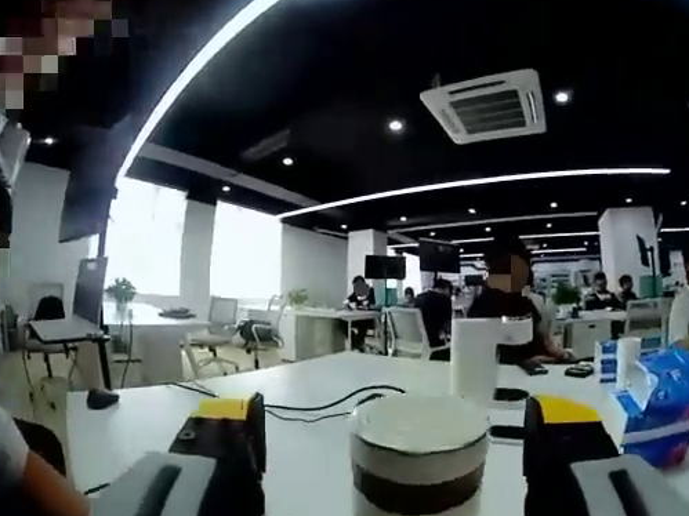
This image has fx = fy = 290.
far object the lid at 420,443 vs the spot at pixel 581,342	spot at pixel 581,342
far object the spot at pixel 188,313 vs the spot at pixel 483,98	spot at pixel 188,313
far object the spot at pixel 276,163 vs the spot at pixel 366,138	spot at pixel 276,163
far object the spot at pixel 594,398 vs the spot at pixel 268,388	spot at pixel 268,388
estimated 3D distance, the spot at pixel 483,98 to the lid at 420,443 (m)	2.68
